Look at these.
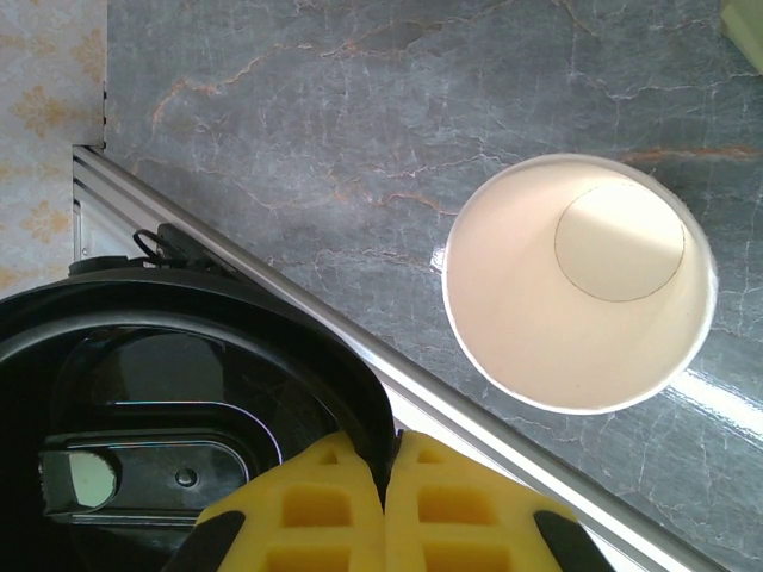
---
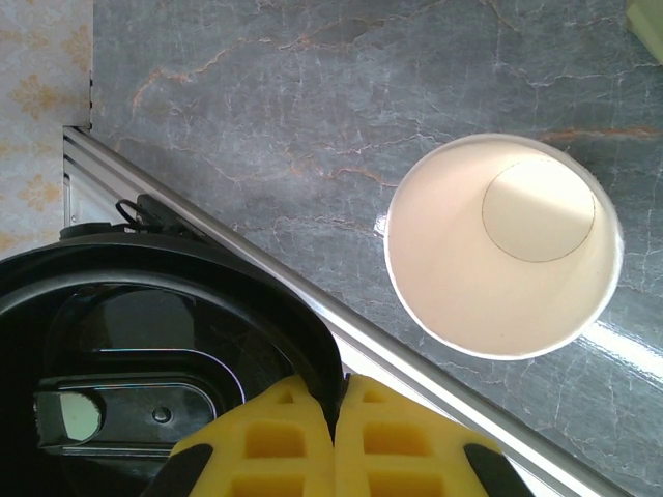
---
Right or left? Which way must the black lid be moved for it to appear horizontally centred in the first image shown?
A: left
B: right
B: right
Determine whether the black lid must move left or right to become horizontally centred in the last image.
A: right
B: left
A: right
